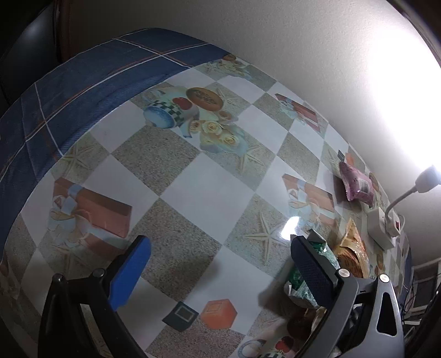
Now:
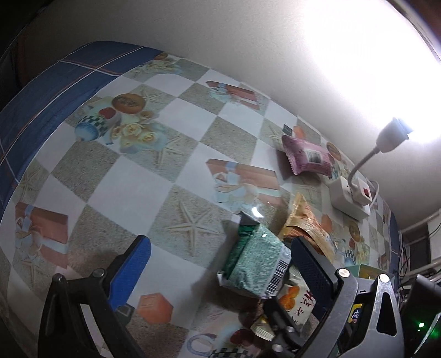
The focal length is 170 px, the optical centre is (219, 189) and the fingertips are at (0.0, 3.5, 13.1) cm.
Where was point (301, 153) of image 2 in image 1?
[355, 181]
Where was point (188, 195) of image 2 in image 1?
[266, 206]
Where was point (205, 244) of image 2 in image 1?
[276, 255]
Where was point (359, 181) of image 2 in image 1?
[393, 214]
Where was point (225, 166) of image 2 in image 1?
[297, 183]
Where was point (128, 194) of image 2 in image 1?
[209, 195]
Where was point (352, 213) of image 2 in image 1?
[381, 242]
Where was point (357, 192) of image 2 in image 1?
[391, 224]
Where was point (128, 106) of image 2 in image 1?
[205, 101]
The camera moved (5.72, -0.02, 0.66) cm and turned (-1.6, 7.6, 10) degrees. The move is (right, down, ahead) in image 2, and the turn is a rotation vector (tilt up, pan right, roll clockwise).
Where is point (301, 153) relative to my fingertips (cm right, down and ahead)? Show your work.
Same point in image 1: (355, 181)
Lens distortion: too large to triangulate
Depth by eye ≈ 20.7 cm
Right of the camera ≈ 11.1 cm
Down from the camera ≈ -4.9 cm
From the fingertips = (right, down, depth) − fingertips = (11.1, -4.9, 20.7) − (0.0, 3.5, 13.1) = (11.1, -8.4, 7.6) cm
Between the fingers? no
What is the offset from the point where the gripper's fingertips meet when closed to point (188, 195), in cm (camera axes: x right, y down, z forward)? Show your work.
Same point in image 1: (266, 206)
Lens distortion: small
Corrected for the turn = (266, 206) rotated by (1.6, -7.6, -10) degrees = (244, 195)
Parallax in x = 244 − 188 = 56 px
Pixels from centre = 244 − 219 = 25 px
Depth = (focal length × move right − pixels from centre × move ahead) ÷ parallax = (170 × 5.72 − 25 × 0.66) ÷ 56 = (972.4 − 16.5) ÷ 56 = 955.9 ÷ 56 = 17.1 cm
Right of the camera = (x − centre x) × depth ÷ focal length = (188 − 219) × 17.1 ÷ 170 = -3.1 cm
Down from the camera = (y − centre y) × depth ÷ focal length = (195 − 189) × 17.1 ÷ 170 = 0.6 cm
From the fingertips = (right, down, depth) − fingertips = (-3.1, 0.6, 17.1) − (0.0, 3.5, 13.1) = (-3.1, -2.9, 4.0) cm
Between the fingers? no
